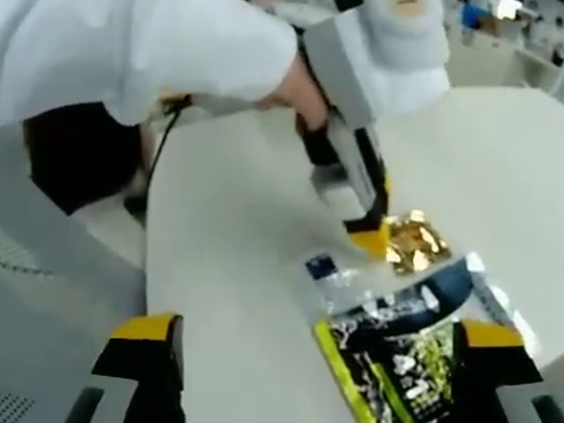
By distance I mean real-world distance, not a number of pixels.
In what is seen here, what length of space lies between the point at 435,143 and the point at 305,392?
0.369 m

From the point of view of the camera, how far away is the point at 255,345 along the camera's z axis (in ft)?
0.624

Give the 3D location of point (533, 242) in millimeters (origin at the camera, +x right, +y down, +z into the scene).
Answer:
(273, 42, 221)

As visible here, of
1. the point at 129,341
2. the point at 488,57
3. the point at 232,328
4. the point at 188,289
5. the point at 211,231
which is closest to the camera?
the point at 129,341

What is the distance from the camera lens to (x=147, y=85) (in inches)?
5.06

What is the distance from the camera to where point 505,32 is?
65.81 inches

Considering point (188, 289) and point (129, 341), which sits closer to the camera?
point (129, 341)

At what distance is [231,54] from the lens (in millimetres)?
130

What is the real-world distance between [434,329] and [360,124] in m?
0.158

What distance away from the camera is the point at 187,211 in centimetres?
29.5

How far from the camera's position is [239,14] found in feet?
0.401

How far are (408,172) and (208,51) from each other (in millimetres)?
276

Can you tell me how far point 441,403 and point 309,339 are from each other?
0.352ft

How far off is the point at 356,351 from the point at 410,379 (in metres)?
0.044

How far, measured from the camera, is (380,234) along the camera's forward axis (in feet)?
0.645

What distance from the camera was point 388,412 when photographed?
14.3 centimetres

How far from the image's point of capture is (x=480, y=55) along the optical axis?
1801mm

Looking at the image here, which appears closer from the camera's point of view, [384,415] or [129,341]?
[129,341]

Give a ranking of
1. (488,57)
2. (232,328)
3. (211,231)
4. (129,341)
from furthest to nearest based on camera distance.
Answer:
(488,57) → (211,231) → (232,328) → (129,341)

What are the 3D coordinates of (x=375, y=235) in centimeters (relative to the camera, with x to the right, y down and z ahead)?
(6.7, 1.8, 19.6)

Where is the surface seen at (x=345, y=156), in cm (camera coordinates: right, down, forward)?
(3.7, -3.2, 15.9)

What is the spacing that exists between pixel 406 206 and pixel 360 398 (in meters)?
0.200

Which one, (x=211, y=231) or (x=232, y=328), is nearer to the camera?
(x=232, y=328)
